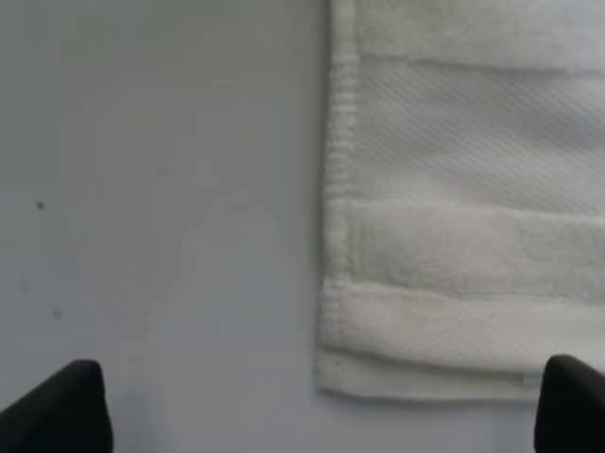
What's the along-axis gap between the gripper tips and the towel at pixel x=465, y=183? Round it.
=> 2 centimetres
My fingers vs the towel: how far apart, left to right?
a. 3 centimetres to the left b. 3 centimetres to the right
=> b
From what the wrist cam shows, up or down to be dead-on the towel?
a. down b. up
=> b
